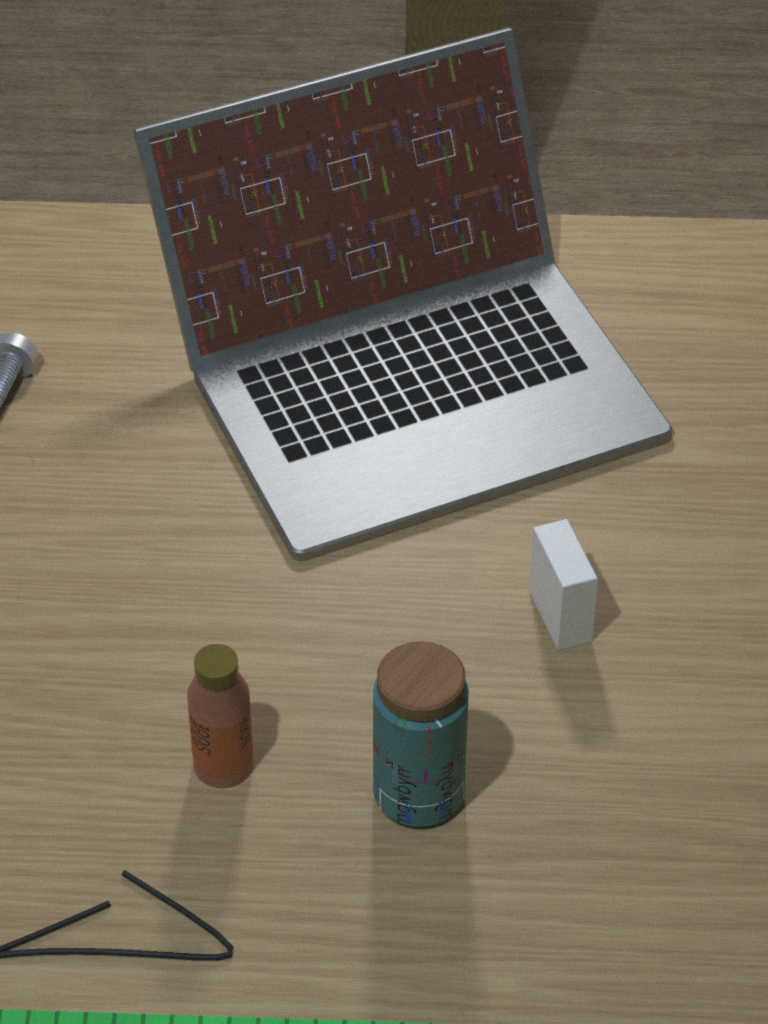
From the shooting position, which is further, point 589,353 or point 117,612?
point 589,353

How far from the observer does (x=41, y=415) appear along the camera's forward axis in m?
2.066

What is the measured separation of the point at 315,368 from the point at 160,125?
232mm

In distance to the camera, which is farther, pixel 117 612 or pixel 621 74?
pixel 621 74

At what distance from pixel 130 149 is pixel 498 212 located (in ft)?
5.545

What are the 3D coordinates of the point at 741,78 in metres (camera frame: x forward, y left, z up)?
(3.857, -0.538, 0.652)

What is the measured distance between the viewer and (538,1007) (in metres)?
1.696

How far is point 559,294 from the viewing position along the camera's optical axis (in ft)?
7.039

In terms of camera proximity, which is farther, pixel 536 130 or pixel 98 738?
pixel 536 130

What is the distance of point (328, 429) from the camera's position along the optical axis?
80.21 inches

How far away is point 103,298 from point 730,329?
0.526 metres

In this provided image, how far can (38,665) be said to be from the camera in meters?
1.891

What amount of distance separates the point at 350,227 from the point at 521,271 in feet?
0.525

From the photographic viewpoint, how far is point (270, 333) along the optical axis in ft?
6.884

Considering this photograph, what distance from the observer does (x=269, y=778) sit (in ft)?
5.978

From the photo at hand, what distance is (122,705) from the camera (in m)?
1.866

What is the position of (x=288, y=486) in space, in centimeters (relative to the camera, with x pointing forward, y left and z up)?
(199.7, 7.4, 2.0)
